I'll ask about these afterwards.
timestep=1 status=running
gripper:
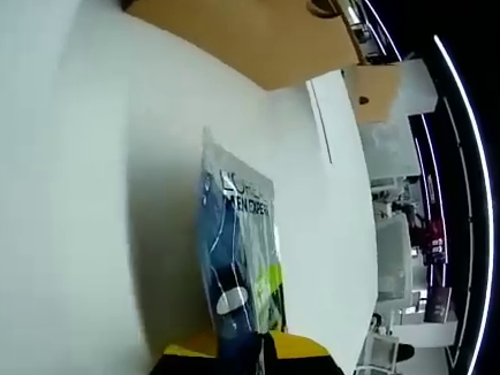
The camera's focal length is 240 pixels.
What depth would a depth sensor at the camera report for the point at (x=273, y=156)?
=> 0.207 meters
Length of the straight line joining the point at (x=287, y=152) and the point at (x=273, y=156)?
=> 0.031 meters
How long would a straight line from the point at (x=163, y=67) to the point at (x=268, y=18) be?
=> 0.071 meters
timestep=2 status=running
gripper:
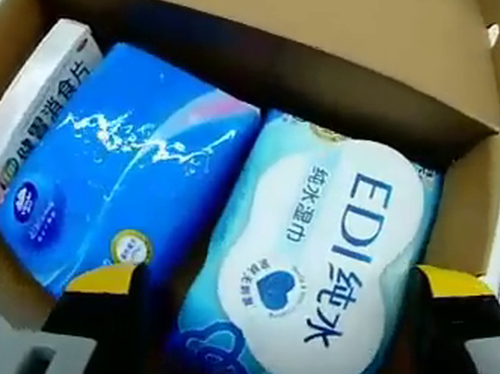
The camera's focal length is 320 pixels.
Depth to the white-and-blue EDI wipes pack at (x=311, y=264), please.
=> 0.123 meters
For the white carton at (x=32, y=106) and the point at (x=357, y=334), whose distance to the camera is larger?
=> the white carton at (x=32, y=106)
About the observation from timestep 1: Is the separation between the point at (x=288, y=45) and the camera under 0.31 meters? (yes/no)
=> yes
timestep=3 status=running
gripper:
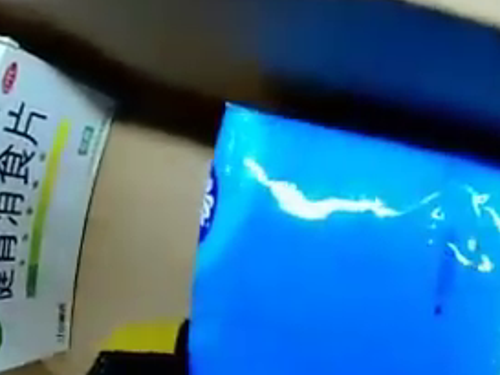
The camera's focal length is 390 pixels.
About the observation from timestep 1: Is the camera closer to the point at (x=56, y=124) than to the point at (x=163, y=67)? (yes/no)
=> yes
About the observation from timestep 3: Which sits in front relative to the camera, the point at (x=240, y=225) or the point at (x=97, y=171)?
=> the point at (x=240, y=225)
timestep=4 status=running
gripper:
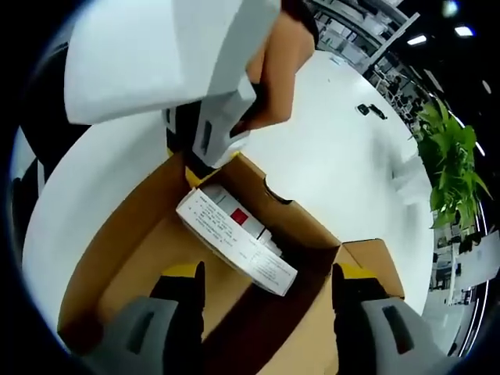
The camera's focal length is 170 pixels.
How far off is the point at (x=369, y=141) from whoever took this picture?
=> 0.416 meters
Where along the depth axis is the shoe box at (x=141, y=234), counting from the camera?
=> 0.138 meters
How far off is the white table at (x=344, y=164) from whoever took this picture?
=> 0.315 meters
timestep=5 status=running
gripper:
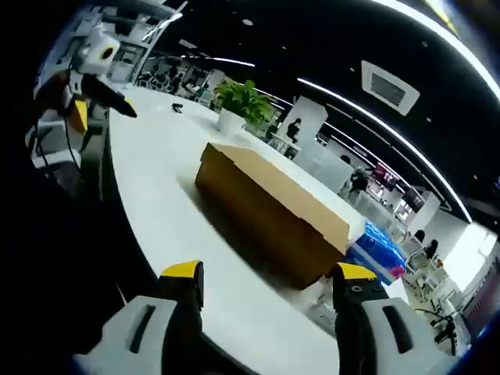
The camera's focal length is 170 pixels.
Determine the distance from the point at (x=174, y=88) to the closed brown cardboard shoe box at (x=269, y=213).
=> 6.023 meters
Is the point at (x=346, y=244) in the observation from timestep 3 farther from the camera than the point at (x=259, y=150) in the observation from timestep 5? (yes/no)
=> no
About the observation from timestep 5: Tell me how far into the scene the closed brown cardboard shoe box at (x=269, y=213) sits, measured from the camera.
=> 0.237 meters
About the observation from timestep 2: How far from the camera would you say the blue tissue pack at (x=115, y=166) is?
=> 0.137 meters
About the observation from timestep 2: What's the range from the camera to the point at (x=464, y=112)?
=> 0.106 meters
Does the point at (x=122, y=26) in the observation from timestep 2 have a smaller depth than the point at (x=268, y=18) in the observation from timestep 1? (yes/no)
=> no
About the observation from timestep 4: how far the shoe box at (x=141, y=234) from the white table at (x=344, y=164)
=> 0.368 meters
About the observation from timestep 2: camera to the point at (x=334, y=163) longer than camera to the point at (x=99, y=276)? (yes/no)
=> yes
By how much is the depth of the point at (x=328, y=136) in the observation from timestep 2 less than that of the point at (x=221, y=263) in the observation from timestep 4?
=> 0.028 meters
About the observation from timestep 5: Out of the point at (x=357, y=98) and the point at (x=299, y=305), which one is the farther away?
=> the point at (x=357, y=98)
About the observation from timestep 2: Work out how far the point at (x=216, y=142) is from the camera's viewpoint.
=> 0.142 meters
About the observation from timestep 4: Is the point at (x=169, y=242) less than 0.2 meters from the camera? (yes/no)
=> yes
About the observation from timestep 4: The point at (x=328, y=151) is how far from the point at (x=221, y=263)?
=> 0.281 meters
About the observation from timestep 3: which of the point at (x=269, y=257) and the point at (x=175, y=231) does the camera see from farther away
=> the point at (x=175, y=231)
